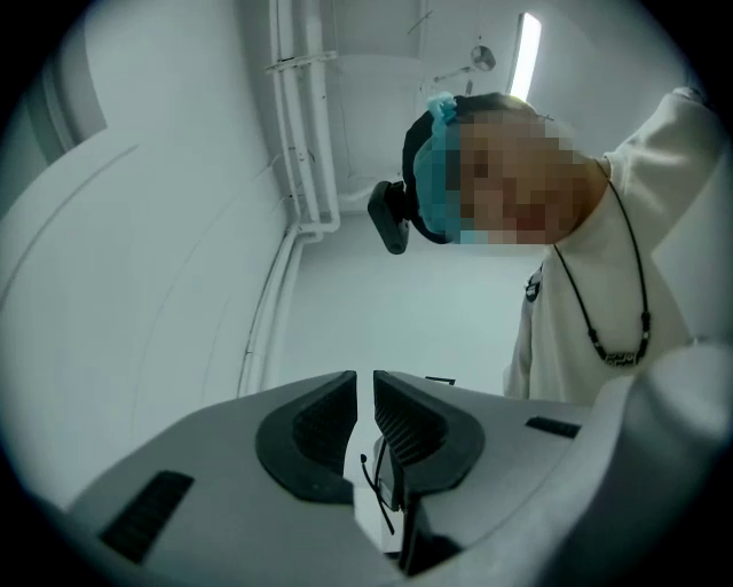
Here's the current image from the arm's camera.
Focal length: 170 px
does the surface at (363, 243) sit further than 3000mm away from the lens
no

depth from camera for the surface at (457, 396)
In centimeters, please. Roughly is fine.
7cm

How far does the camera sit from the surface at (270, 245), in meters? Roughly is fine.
1.24m

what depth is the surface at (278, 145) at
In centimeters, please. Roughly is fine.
105cm

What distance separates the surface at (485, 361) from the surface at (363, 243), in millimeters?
1595mm

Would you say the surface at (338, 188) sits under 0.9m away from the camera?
no

